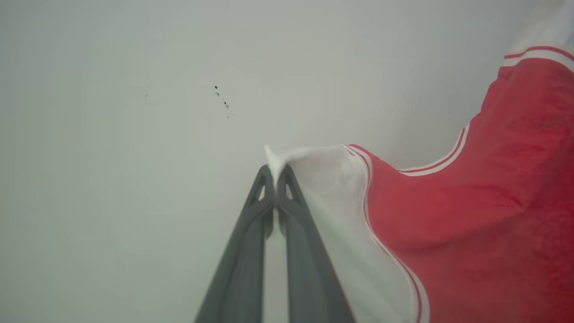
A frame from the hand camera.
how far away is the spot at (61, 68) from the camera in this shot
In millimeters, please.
308mm
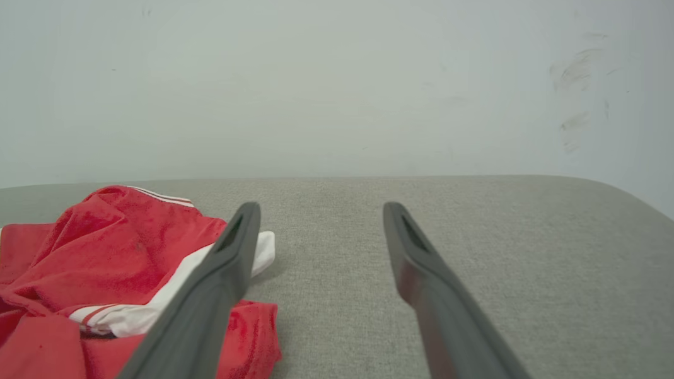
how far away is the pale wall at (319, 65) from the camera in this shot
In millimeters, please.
546mm
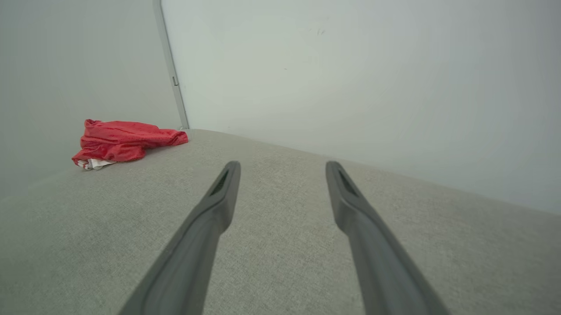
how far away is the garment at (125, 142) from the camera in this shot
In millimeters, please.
434mm
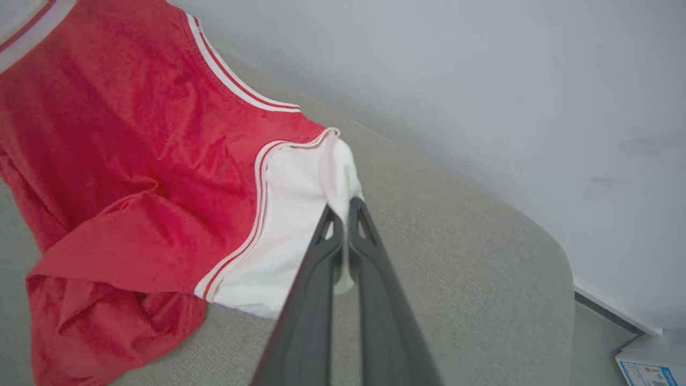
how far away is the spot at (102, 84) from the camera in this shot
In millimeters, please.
252mm
